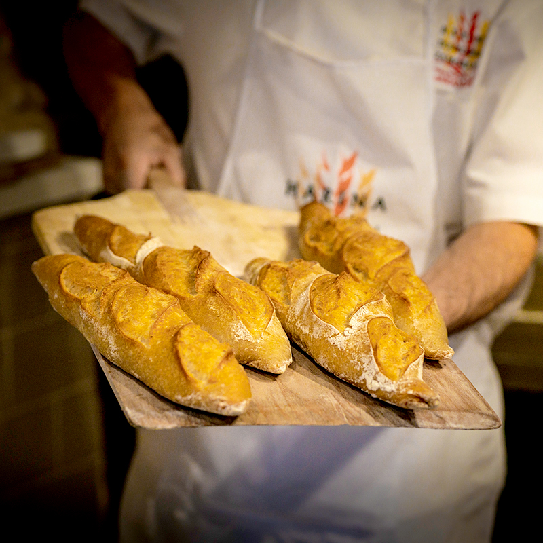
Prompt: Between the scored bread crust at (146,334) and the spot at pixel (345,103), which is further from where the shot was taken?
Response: spot at pixel (345,103)

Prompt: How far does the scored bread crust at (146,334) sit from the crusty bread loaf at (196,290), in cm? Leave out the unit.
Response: 8.8

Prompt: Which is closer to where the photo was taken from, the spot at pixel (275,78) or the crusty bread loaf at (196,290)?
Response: crusty bread loaf at (196,290)

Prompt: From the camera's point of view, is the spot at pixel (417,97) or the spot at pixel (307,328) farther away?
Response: spot at pixel (417,97)

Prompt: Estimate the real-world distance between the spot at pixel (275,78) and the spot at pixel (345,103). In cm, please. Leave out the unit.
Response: 11.5

